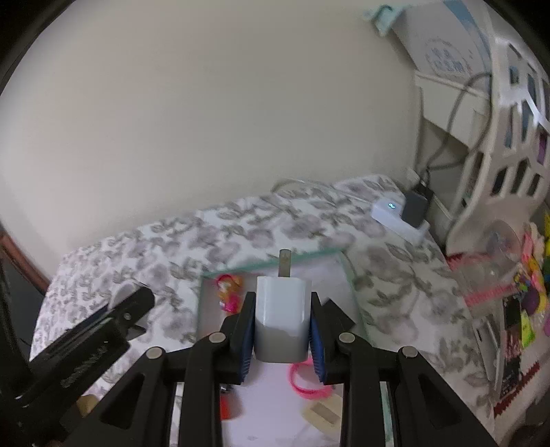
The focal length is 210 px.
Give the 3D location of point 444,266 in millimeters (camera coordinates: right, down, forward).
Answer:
(293, 43, 289)

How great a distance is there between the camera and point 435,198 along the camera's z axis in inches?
15.11

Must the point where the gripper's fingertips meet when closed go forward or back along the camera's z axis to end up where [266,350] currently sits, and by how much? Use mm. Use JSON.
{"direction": "back", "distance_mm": 35}

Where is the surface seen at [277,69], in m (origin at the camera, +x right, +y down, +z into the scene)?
(-0.003, -0.351, 0.324)

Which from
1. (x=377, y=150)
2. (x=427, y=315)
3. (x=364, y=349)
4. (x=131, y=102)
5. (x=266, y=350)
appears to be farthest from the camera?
(x=377, y=150)

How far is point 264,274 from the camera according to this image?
0.35 m

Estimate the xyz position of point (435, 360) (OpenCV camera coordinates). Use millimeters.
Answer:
(218, 166, 201)

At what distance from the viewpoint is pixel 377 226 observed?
0.38 m

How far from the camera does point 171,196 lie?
1.702 ft

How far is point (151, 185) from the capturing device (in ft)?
1.60

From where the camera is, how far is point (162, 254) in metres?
0.44

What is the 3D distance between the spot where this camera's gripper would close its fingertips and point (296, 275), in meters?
0.21

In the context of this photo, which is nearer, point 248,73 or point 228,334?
point 228,334

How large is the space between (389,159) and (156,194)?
64.2 cm

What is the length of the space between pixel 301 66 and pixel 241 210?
35.4 cm

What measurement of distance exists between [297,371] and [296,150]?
44.6cm

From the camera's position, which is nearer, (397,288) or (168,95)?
(397,288)

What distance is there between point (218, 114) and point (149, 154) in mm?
205

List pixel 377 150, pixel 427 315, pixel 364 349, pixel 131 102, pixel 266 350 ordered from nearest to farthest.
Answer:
pixel 364 349, pixel 266 350, pixel 427 315, pixel 131 102, pixel 377 150

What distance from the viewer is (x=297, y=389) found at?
0.673 feet

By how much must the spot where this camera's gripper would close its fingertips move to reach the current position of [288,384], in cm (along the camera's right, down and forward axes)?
(1.1, 14.8, 10.1)

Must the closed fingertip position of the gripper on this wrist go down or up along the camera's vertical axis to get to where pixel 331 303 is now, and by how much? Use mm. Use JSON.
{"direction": "down", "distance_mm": 41}

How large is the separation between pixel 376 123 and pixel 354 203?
0.21 meters

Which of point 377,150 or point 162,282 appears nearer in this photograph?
point 162,282

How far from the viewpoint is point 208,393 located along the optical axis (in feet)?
0.16

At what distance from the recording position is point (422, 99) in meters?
0.32

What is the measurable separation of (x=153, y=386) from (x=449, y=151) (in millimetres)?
756
